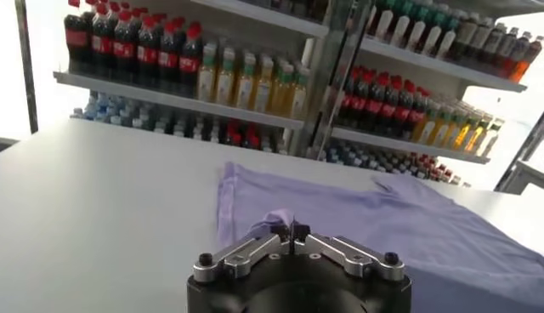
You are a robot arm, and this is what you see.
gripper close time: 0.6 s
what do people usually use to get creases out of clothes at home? An iron
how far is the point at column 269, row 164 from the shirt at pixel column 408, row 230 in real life approx. 0.265m
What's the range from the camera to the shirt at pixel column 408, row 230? approx. 0.456m
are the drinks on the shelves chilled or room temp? Can't tell from the photo, since temperature doesn't show in an image.
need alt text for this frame A black and silver gripper at a lavender cloth on a white table, with shelves of bottled drinks behind.
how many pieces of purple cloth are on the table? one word One
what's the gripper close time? 0.6 s
